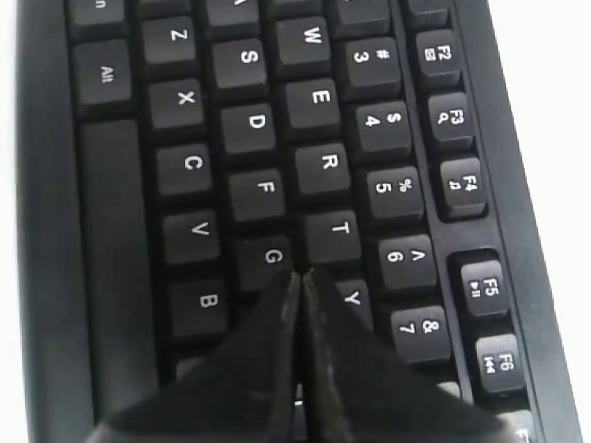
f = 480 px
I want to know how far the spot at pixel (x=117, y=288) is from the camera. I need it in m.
It's about 0.129 metres away.

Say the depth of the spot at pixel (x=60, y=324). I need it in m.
The depth is 0.130 metres.

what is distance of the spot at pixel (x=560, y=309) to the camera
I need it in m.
Approximately 0.152 metres.

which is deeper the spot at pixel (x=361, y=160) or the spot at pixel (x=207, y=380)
The spot at pixel (x=361, y=160) is farther.

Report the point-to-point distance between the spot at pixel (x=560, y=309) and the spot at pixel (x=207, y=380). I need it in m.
Best guess: 0.124 metres.

